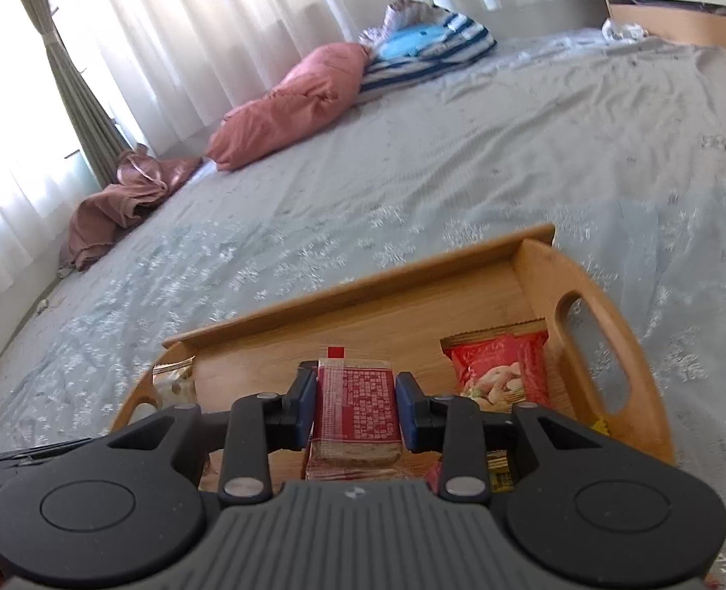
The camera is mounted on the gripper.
* **the surface at (91, 404) depth from viewpoint:** 35.1 centimetres.
* **how much farther the surface at (194, 42) is than the surface at (181, 211):** 30.4 centimetres.
* **viewer distance to the surface at (429, 53):** 95.8 centimetres.
